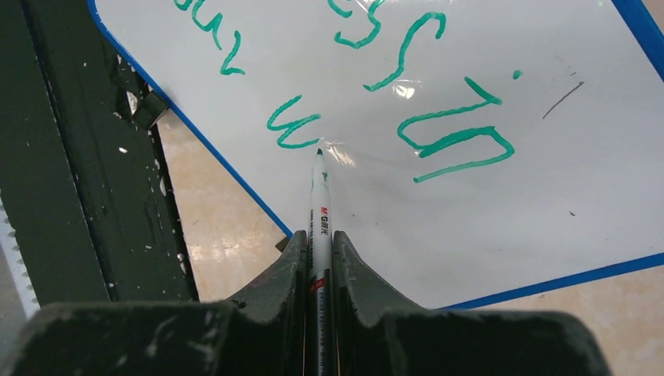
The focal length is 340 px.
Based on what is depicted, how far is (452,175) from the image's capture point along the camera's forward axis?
0.17 m

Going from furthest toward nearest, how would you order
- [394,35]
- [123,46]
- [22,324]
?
[22,324] → [123,46] → [394,35]

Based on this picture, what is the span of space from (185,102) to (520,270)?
0.22 metres

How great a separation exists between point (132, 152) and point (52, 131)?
54 millimetres

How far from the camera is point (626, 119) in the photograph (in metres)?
0.12

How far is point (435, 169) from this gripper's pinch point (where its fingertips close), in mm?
67

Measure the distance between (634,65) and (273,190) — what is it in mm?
188

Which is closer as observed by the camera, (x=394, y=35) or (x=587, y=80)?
(x=587, y=80)

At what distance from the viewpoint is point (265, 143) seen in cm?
21.0

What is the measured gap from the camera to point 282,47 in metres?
0.17

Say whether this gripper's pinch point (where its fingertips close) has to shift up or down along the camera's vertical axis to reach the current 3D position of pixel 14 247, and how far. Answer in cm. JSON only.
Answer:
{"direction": "down", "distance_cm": 2.4}

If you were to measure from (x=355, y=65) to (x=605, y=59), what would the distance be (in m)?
0.10

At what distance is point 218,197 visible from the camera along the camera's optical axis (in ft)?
0.88

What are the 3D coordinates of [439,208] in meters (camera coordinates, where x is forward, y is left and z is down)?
(0.180, -0.057, 0.010)

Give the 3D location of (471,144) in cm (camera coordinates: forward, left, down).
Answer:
(15.6, -6.4, -2.1)

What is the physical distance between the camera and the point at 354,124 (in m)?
0.18

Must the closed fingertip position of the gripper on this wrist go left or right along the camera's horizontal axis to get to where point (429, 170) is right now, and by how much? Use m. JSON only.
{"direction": "right", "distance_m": 0.053}

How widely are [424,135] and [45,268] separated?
29.8 cm

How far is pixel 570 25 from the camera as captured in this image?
11.8 cm

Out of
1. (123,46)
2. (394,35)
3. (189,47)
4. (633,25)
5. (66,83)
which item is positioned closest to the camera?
(633,25)

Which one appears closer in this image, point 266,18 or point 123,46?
point 266,18

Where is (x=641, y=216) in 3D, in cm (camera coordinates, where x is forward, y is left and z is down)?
(14.0, -12.9, 1.1)

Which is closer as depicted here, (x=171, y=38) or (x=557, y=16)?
(x=557, y=16)

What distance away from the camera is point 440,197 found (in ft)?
0.58

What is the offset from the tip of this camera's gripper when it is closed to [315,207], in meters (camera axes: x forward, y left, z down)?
(-0.002, 0.003, -0.013)

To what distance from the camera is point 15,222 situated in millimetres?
253

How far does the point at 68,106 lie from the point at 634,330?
53.3 centimetres
